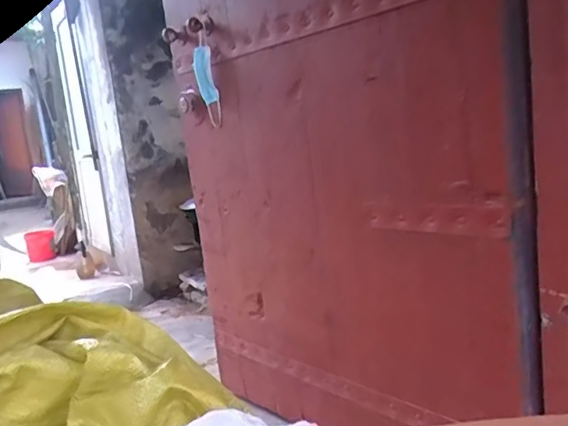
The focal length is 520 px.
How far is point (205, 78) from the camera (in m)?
1.493
